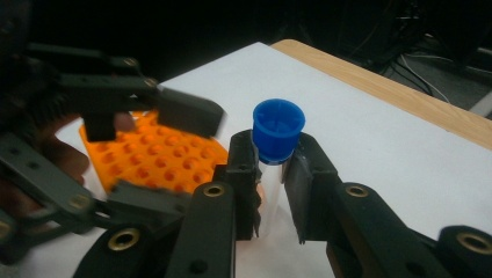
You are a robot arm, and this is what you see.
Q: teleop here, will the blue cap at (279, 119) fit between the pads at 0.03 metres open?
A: Yes
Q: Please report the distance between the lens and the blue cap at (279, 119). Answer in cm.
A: 7.4
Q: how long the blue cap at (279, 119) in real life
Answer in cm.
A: 1.8
